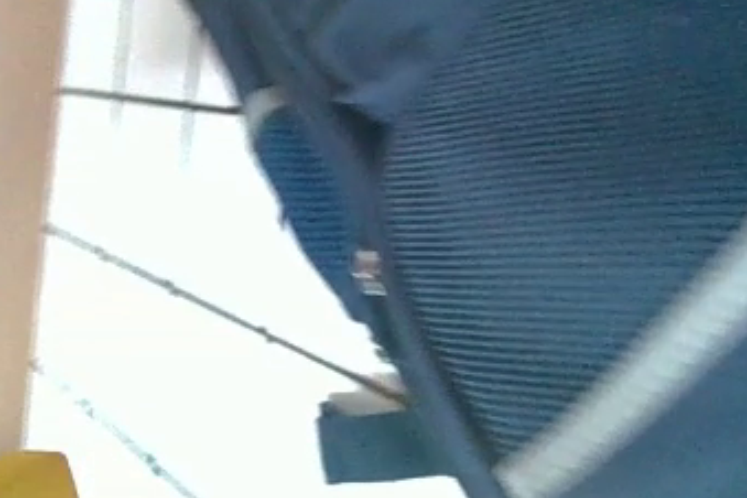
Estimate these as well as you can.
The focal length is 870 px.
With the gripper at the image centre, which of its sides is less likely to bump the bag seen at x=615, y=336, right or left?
left

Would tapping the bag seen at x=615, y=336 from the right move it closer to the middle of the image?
yes

